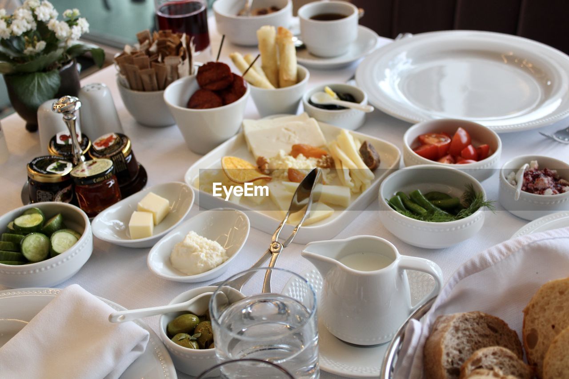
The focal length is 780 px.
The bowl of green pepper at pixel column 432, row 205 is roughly 11.5 cm across.
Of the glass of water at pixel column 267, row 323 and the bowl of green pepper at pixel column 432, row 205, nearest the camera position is the glass of water.
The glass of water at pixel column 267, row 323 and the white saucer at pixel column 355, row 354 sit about 9.9 cm from each other.
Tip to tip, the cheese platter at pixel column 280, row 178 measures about 23.9 cm.
